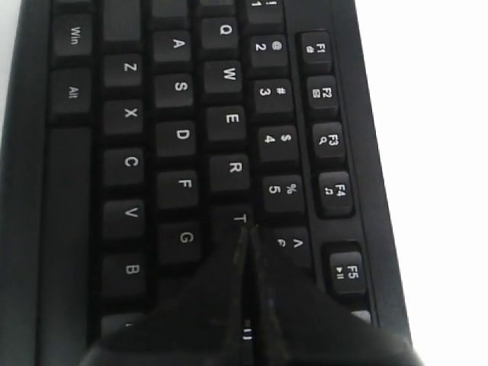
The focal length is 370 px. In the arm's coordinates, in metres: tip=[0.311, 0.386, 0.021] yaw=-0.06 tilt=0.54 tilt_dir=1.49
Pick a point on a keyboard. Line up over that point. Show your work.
Keyboard: at (170, 123)
Where the gripper would land: (246, 270)
Gap right in the image ≈ -0.029 m
Gap up in the image ≈ 0.051 m
Image right, in the arm's axes = (cos(yaw), sin(yaw)) = (cos(-0.06), sin(-0.06)) = (0.998, -0.060)
Image up, in the arm's axes = (-sin(yaw), cos(yaw)) = (0.060, 0.998)
Move = gap right · image right + gap up · image up = -0.029 · (0.998, -0.060) + 0.051 · (0.060, 0.998) = (-0.026, 0.053) m
New position = tip + move = (0.311, 0.386) + (-0.026, 0.053) = (0.285, 0.439) m
Distance to move = √((-0.026)² + 0.053²) = 0.059 m
Already lined up (within 0.02 m)? 0.059 ≥ 0.02, so no
